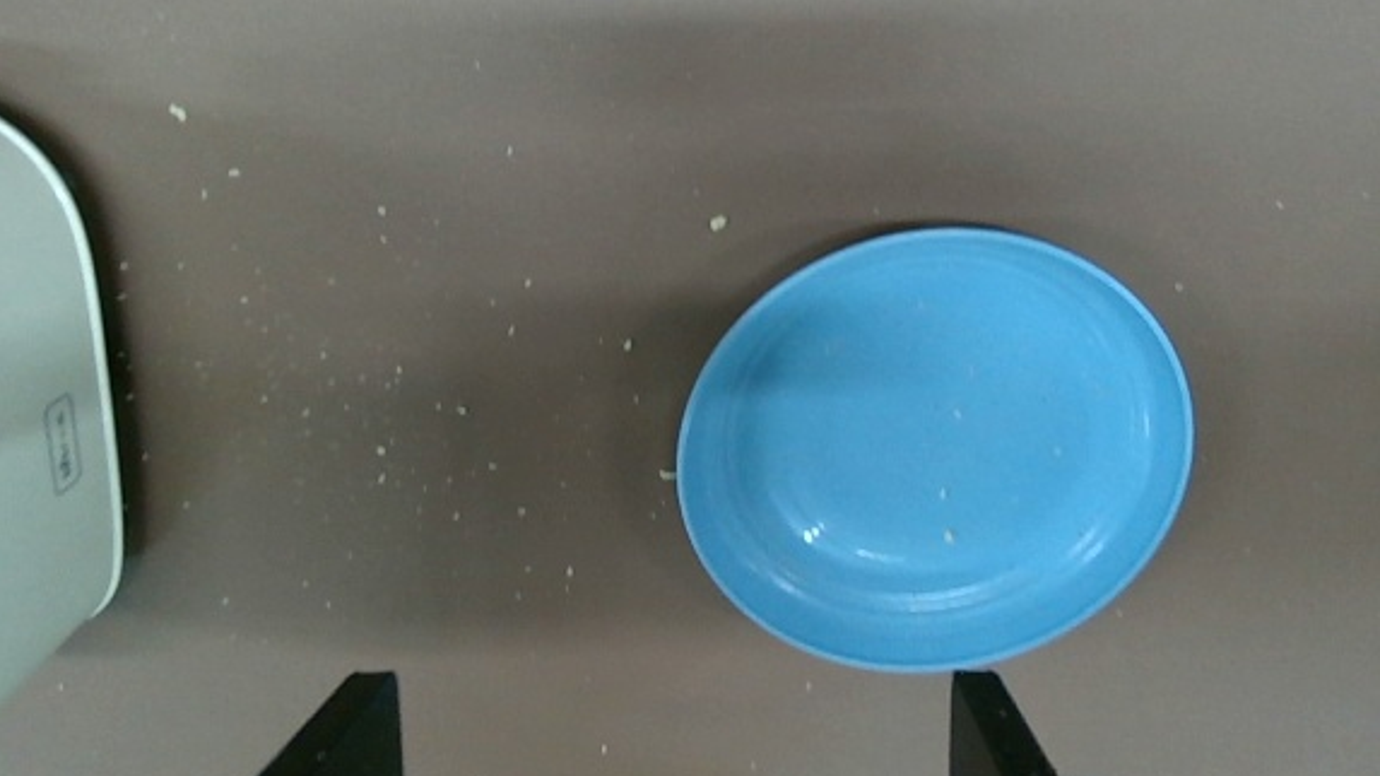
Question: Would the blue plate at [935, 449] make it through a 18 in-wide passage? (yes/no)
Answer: Yes

